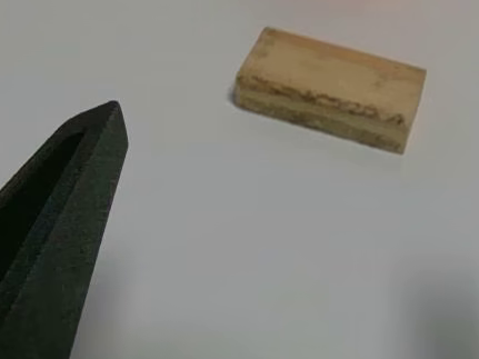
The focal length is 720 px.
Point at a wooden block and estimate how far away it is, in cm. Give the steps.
Location: (331, 88)
Endpoints: (242, 64), (415, 113)
Size in the image = √((415 - 242)² + (113 - 64)²) = 180 px
True size ≈ 6.3 cm
Depth = focal length · true size / size in the image = 720 · 6.3 / 180 = 25.2 cm
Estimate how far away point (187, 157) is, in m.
0.241
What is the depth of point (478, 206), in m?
0.241
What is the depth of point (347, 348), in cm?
20.2
